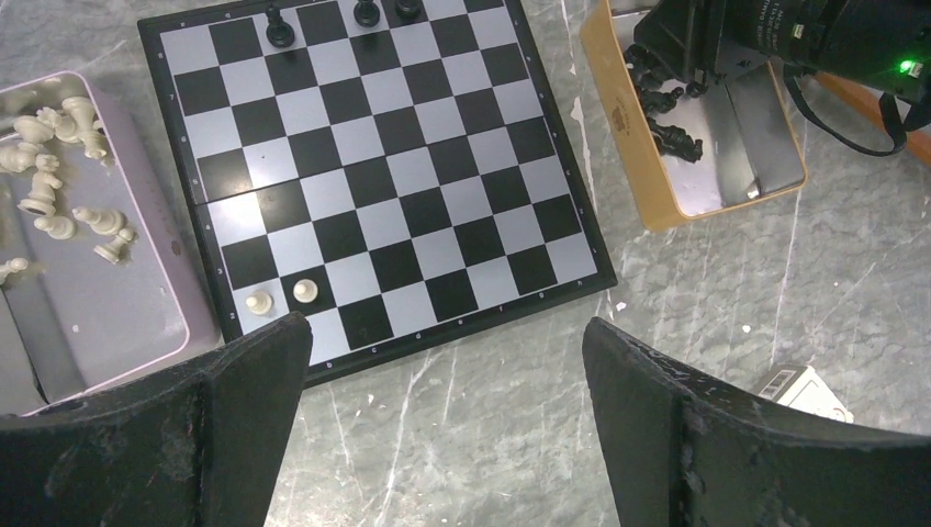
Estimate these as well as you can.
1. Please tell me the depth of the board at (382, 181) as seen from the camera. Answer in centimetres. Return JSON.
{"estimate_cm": 34.5}
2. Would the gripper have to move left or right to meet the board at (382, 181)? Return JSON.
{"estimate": "left"}
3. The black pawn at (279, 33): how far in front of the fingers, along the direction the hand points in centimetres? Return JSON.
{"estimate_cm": 26.1}
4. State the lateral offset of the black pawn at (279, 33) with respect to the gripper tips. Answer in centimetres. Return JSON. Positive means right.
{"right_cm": -12.9}
